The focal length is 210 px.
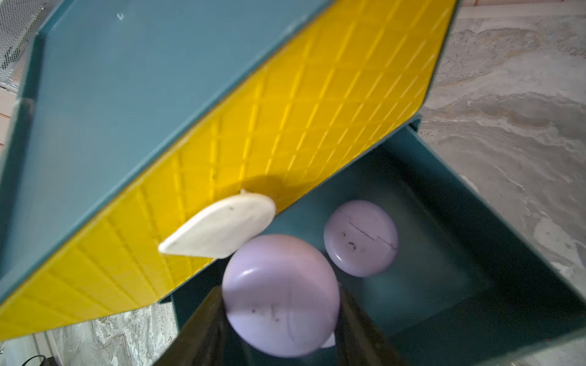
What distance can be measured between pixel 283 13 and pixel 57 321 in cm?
13.9

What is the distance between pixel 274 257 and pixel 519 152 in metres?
0.267

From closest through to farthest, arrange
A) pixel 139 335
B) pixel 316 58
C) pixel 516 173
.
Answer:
1. pixel 316 58
2. pixel 516 173
3. pixel 139 335

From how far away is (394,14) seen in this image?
4.8 cm

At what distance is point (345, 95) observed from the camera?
0.204 ft

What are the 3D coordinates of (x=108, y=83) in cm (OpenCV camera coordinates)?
(-6.9, -3.7, 8.2)

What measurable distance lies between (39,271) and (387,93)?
12.1 centimetres

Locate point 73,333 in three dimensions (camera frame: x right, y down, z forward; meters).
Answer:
(-0.394, 0.272, 0.388)

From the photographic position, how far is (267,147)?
63mm

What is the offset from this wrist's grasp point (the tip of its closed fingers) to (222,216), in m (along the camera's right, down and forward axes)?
(-0.020, -0.040, -0.027)

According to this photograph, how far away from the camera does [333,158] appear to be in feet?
0.294

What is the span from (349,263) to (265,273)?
0.282ft

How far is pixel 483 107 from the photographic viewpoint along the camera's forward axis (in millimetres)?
219

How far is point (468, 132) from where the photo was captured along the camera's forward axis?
0.716 feet

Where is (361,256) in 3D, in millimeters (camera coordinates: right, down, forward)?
(54, 47, 137)

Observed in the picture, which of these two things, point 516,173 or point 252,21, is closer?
point 252,21

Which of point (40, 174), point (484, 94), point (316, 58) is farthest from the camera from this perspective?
point (484, 94)

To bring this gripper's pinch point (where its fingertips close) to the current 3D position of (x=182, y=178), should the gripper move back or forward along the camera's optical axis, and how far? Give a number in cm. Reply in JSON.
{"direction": "back", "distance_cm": 3.7}

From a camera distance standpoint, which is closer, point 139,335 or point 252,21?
point 252,21

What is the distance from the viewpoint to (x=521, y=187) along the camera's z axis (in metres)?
0.189

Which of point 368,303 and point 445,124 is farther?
point 445,124

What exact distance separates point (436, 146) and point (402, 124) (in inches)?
6.92

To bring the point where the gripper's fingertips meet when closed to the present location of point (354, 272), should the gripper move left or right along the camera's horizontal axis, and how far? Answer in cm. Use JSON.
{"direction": "right", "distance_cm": 4.9}

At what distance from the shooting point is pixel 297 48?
1.73 inches

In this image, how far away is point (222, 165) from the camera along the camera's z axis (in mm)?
60

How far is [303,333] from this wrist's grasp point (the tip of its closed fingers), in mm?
22

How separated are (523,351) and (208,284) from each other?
0.176 m
